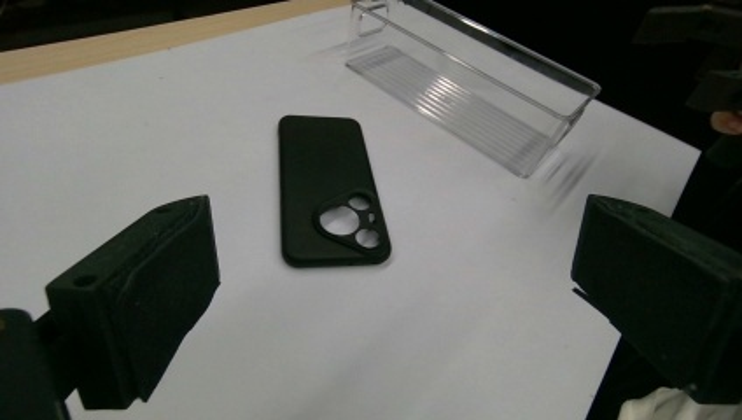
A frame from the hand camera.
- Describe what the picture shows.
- A black phone case with camera cutouts lies on a white tabletop near a clear tray, with two dark gripper jaws at the sides.
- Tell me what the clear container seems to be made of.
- It seems to be made of transparent plastic.
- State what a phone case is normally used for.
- Protecting a phone
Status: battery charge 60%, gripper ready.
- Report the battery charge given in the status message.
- The battery charge is 60%.
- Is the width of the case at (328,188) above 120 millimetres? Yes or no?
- No
